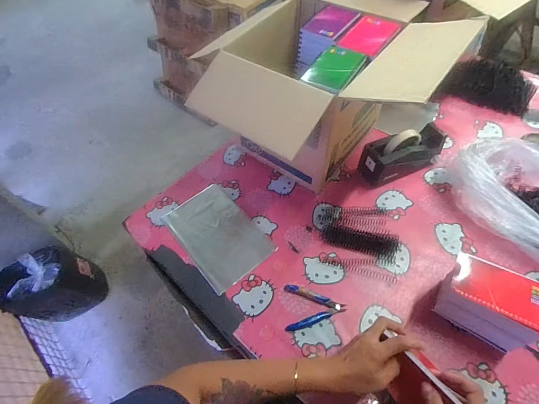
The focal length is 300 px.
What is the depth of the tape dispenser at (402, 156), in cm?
75.4
